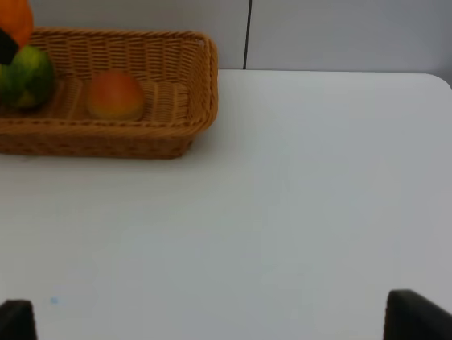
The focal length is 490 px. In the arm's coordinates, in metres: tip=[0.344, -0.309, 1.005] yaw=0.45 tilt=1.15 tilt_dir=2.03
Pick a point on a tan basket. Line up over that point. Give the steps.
Tan basket: pixel (98, 136)
Going straight down, the gripper lands: below the image
Offset right in the image ≈ -0.093 m
Offset up in the image ≈ 0.330 m
Image right, in the arm's axes = (cos(yaw), sin(yaw)) = (cos(0.45), sin(0.45)) = (0.900, 0.435)
Image up, in the arm's axes = (-sin(yaw), cos(yaw)) = (-0.435, 0.900)
Move = offset right × image right + offset up × image up = -0.093 × (0.900, 0.435) + 0.330 × (-0.435, 0.900) = (-0.227, 0.257) m
Target = tip + move = (0.344, -0.309) + (-0.227, 0.257) = (0.117, -0.052) m
Distance to move = √((-0.227)² + 0.257²) = 0.343 m
Lined up before the move (within 0.02 m)? 0.343 ≥ 0.02, so no
